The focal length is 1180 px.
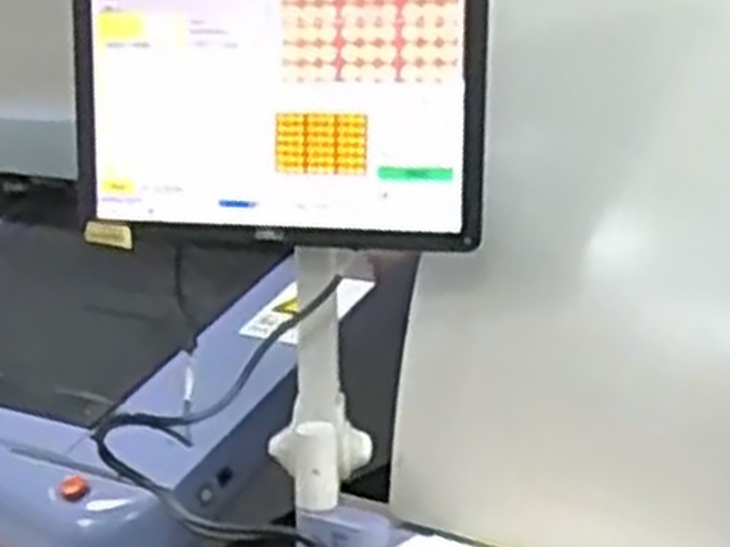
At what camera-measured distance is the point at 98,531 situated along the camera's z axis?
1668 mm

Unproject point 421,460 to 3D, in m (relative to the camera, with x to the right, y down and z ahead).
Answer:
(0.054, 0.179, 1.121)

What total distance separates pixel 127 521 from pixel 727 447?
979 millimetres

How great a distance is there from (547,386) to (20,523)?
34.90 inches

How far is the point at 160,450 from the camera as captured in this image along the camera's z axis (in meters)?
1.629

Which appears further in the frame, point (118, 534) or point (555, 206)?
point (118, 534)

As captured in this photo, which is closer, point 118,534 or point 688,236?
point 688,236

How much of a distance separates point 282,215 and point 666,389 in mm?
365

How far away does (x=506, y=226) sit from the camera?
3.647 feet

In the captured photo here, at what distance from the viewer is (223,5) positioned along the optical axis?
1030 mm

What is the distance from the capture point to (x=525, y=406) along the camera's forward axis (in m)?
1.076

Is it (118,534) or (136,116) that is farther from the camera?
(118,534)

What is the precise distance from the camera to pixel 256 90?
1041 mm

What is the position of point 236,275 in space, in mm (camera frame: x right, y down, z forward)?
(-234, 3, 2149)

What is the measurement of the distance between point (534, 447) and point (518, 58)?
372 mm

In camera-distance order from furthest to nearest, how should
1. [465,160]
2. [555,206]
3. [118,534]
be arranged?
[118,534]
[555,206]
[465,160]

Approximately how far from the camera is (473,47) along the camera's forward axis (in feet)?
3.238

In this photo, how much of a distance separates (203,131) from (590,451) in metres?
0.444

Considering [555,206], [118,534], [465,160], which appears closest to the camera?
[465,160]

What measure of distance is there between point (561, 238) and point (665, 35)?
20.6 cm

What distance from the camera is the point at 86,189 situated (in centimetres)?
108.8

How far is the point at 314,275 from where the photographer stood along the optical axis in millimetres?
1111

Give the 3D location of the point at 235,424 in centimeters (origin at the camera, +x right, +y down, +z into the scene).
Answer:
(-18.7, 21.7, 168.7)
